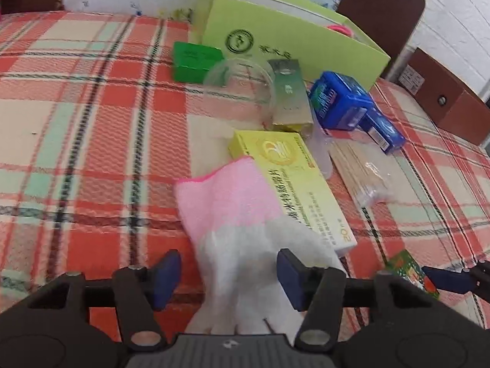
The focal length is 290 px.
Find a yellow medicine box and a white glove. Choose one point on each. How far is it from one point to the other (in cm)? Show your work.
Yellow medicine box: pixel (295, 179), depth ≈ 21.7 cm
White glove: pixel (253, 264), depth ≈ 14.8 cm
Offset across the image ≈ 6.0 cm
Depth offset = 21.7 − 14.8 = 6.9 cm
Distance = √(offset across the image² + depth offset²) = √(6.0² + 6.9²) = 9.1 cm
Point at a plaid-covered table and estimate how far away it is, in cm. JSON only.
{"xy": [61, 125], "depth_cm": 20.4}
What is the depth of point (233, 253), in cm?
14.7
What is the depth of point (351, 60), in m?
0.353
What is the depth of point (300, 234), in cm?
16.4
